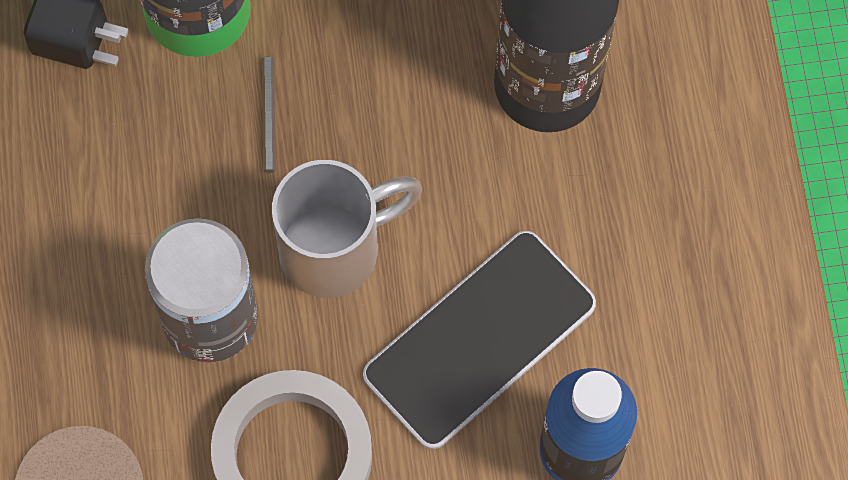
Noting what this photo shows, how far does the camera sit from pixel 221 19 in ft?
5.717

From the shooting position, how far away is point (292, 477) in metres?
1.699

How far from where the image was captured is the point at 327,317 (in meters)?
1.733

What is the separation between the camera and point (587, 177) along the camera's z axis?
5.792ft

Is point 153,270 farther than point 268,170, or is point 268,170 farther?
point 268,170

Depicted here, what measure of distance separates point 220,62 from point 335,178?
0.153 m

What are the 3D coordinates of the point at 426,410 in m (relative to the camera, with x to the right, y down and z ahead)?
(0.002, 0.115, 1.706)

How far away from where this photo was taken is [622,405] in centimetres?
158.8

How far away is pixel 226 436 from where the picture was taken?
5.522 feet

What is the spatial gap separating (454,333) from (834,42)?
3.857 ft

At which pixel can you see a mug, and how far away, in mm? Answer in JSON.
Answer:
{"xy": [333, 223], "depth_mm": 1750}

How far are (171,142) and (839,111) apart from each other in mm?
1170

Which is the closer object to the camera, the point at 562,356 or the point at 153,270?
the point at 153,270

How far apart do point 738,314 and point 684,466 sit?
0.374ft

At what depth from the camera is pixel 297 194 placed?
1708mm

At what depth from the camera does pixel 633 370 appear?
1723mm

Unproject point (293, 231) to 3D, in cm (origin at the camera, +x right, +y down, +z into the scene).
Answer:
(-9.0, -0.6, 174.8)
